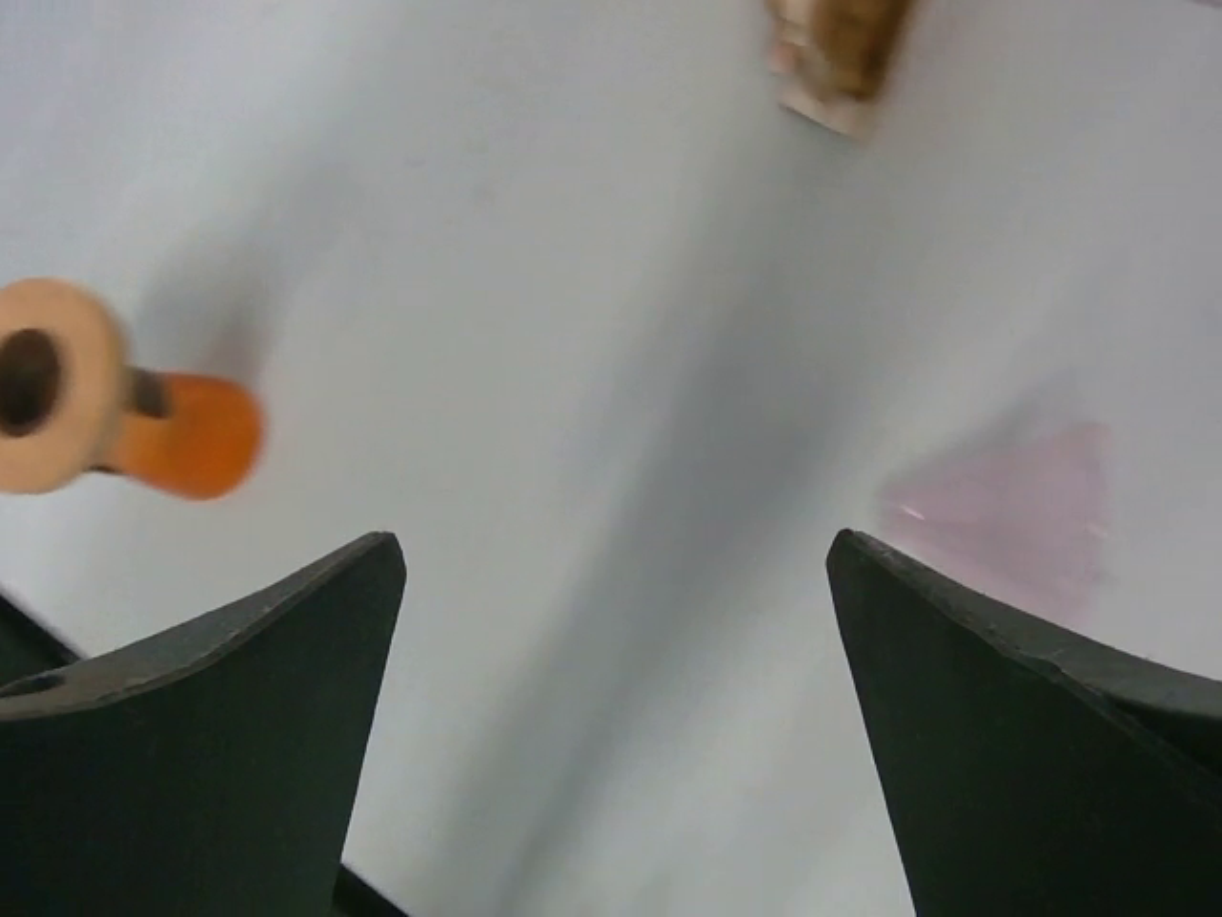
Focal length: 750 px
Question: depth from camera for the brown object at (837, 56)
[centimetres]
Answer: That's 38.3 centimetres.

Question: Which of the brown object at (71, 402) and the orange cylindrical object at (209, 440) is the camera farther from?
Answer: The orange cylindrical object is farther.

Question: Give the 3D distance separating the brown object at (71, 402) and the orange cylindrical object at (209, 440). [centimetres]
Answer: Somewhere around 9.8 centimetres.

